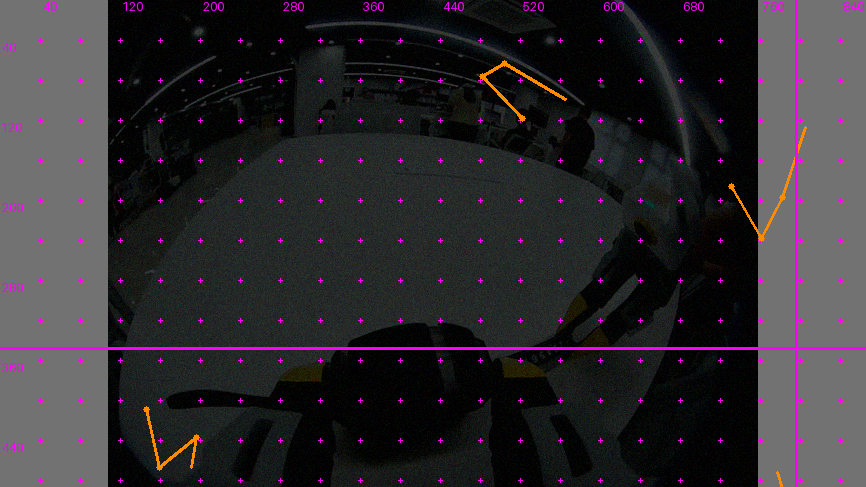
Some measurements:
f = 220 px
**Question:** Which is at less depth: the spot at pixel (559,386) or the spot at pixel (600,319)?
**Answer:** spot at pixel (559,386)

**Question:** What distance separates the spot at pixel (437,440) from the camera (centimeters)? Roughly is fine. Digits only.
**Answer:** 11

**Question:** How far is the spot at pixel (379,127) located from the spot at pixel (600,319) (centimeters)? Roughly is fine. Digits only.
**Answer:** 114

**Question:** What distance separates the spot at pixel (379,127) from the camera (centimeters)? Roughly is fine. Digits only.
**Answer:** 94

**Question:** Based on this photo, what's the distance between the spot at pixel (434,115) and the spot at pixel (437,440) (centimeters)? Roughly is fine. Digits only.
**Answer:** 373

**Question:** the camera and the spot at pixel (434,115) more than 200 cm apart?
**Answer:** yes

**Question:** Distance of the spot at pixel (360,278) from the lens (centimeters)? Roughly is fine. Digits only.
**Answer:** 21

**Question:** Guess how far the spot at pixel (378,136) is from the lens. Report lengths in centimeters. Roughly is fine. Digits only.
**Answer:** 81

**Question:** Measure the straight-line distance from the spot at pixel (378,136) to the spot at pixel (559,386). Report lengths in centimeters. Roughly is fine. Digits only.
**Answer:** 98

